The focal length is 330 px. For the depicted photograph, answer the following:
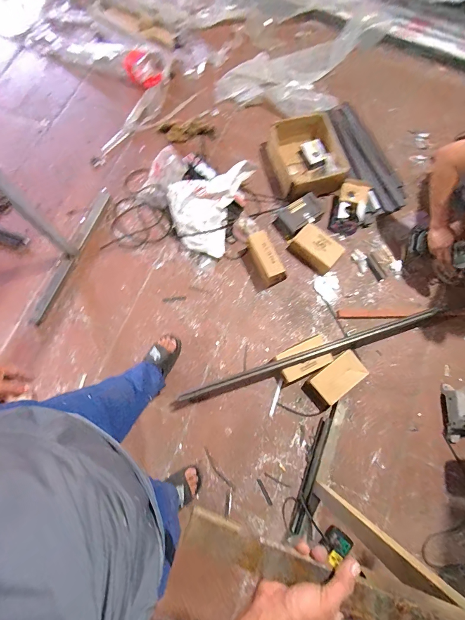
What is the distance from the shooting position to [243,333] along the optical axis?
136.7 cm

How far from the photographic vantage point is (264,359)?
4.325 ft

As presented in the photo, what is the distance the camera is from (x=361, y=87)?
1.759 meters

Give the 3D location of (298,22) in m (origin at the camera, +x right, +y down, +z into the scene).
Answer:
(0.362, -1.582, 1.808)

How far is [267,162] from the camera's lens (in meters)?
1.607

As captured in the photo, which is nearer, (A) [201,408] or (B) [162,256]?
(A) [201,408]

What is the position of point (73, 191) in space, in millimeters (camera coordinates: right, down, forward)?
(-743, -553, 1540)

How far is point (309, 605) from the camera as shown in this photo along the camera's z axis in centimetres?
38.6

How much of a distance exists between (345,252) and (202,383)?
0.837m

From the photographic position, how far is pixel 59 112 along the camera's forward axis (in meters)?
1.645

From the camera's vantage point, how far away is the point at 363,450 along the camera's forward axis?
124.4cm

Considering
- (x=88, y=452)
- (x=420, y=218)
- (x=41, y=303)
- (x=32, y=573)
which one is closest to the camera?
(x=32, y=573)

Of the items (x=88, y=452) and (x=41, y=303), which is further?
(x=41, y=303)

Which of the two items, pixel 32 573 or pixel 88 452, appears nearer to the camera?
pixel 32 573

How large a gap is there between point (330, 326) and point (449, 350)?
49.6 centimetres

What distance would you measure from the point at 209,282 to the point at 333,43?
1457 mm

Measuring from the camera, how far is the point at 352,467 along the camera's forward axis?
1.210 m

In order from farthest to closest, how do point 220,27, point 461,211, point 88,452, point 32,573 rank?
point 220,27 → point 461,211 → point 88,452 → point 32,573

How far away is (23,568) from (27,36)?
2404 millimetres

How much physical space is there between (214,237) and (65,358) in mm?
791

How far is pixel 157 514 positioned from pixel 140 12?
234.0 centimetres

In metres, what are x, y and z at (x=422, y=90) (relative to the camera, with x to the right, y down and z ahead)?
(0.973, -1.127, 1.687)

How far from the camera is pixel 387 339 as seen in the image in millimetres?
1366
